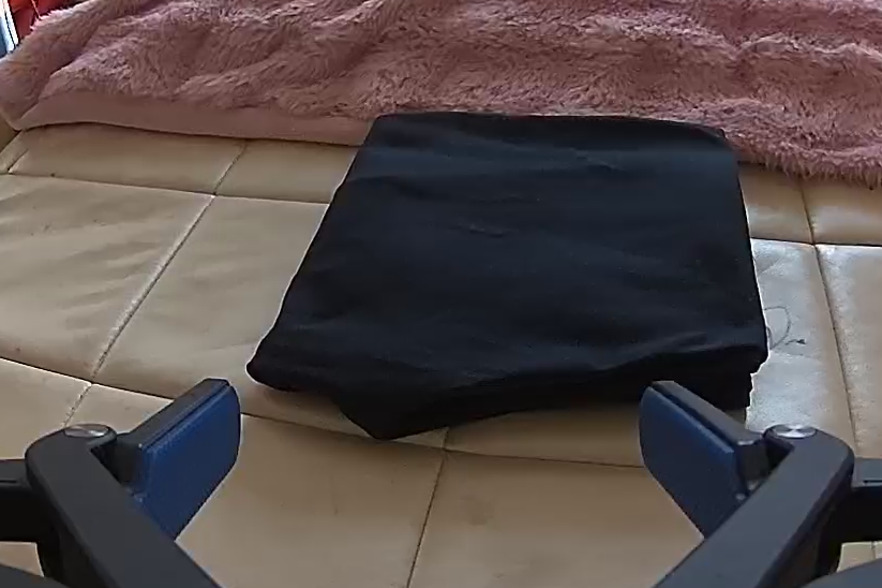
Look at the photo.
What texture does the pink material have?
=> The pink material has a fluffy, fur-like texture.
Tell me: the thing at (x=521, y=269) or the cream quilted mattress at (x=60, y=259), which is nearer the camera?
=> The thing at (x=521, y=269).
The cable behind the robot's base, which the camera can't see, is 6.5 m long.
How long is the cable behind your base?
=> The cable behind my base is 6.5 m long.
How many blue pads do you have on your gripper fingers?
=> Two blue pads
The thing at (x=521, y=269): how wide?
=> 24.8cm.
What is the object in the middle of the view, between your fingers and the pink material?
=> A folded black cloth item
